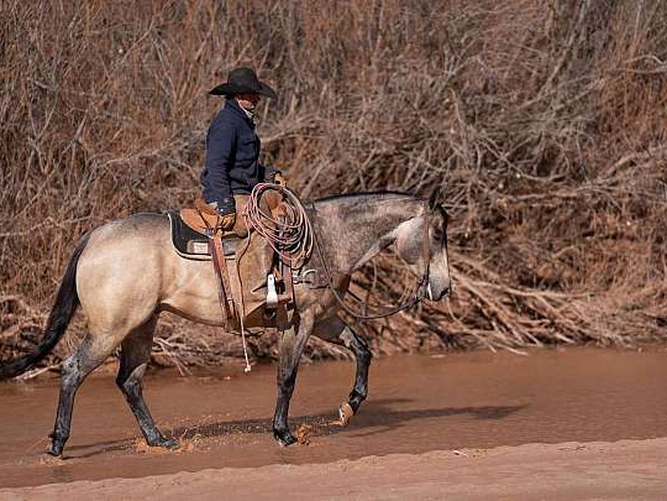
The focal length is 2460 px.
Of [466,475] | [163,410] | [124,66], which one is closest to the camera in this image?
[466,475]

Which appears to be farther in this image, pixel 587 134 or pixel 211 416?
pixel 587 134

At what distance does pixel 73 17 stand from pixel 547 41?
19.6 feet

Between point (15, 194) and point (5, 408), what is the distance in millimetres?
3557

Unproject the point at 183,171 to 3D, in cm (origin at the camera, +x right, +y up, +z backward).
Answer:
(-157, 83, -2576)

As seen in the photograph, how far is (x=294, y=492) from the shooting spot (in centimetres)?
1397

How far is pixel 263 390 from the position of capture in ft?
76.2

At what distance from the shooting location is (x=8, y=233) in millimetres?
23952

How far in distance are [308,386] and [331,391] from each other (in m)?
0.68

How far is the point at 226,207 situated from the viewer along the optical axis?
17254 mm

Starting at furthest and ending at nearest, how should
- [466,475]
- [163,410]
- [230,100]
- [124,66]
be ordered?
[124,66] → [163,410] → [230,100] → [466,475]

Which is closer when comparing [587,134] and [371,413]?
[371,413]

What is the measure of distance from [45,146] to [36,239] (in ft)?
3.63

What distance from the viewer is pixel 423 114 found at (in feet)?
88.9

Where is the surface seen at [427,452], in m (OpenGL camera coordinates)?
(0.63, -1.35, -16.43)

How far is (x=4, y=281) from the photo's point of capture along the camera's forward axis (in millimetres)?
24656

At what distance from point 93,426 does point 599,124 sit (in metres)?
10.5

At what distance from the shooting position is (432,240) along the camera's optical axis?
58.3ft

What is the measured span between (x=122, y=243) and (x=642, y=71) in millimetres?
12682

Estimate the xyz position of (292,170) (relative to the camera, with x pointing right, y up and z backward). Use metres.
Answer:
(-0.45, 0.87, -26.67)

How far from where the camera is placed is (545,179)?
2747cm

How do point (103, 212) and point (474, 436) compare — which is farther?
point (103, 212)

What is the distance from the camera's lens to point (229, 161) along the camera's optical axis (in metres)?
17.5
